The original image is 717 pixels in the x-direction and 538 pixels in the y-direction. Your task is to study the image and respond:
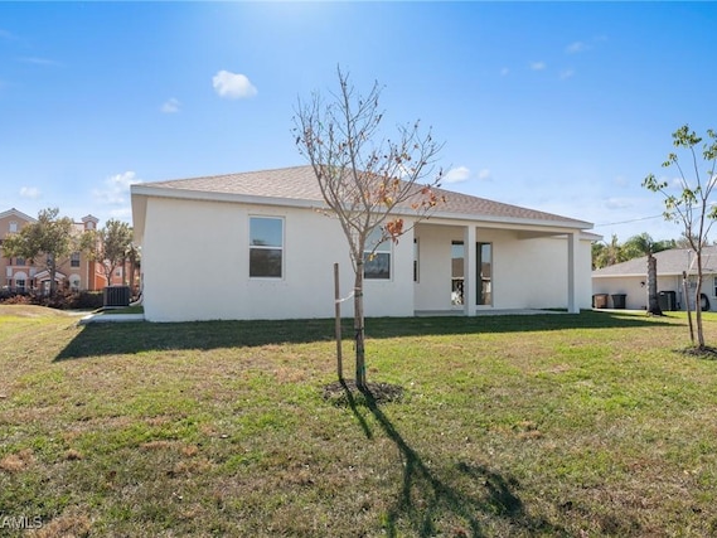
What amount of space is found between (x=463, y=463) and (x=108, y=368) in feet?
14.9

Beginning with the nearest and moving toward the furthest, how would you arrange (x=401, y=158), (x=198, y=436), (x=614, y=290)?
(x=198, y=436)
(x=401, y=158)
(x=614, y=290)

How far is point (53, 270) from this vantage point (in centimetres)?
3419

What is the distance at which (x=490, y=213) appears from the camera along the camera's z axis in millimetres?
14431

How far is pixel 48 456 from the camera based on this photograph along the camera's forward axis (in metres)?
3.61

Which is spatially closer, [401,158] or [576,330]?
[401,158]

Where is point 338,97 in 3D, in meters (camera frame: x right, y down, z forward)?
(-0.26, -2.24, 6.34)

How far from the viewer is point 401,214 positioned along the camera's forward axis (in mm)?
12865

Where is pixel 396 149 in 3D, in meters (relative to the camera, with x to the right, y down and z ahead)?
(0.49, -1.54, 6.24)

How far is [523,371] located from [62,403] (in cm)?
528

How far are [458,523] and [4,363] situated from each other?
6.45 meters

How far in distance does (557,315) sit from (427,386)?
32.4ft

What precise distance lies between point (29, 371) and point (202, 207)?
5.79 meters

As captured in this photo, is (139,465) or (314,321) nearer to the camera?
(139,465)

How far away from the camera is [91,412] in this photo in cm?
449

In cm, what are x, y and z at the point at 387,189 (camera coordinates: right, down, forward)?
(35, -97, 591)

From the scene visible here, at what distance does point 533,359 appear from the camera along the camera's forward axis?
6989 millimetres

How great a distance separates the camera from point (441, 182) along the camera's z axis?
659 centimetres

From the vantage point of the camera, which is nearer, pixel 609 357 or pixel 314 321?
pixel 609 357

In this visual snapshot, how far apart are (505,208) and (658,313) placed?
7.03 meters

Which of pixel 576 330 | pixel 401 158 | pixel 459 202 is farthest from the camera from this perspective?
pixel 459 202

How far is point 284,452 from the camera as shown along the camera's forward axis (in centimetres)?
379

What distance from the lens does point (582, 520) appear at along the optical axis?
118 inches
